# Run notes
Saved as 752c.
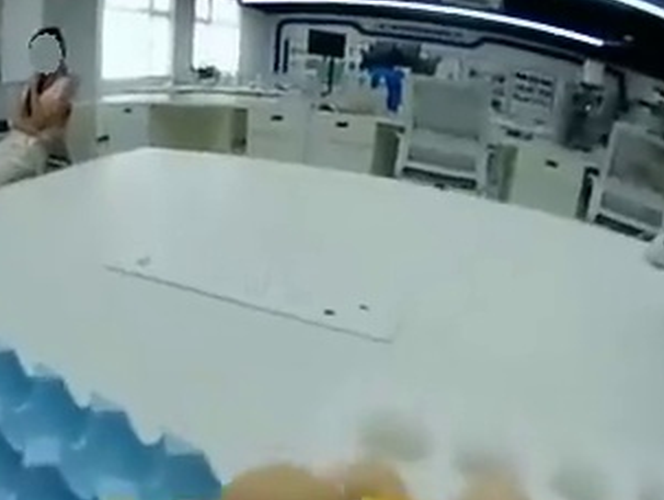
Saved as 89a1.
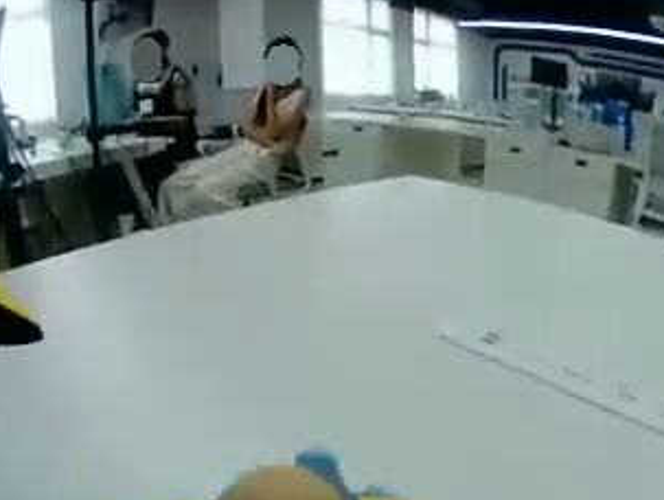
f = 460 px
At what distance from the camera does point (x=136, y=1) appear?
141.6 cm
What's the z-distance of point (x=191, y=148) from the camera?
236.8 cm
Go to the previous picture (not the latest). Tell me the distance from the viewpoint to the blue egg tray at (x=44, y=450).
15.9 cm
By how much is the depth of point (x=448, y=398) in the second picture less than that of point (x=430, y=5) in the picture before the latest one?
560.8 cm
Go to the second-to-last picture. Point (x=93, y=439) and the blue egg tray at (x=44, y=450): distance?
3.1 cm
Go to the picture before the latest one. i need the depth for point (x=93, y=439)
18.8 cm
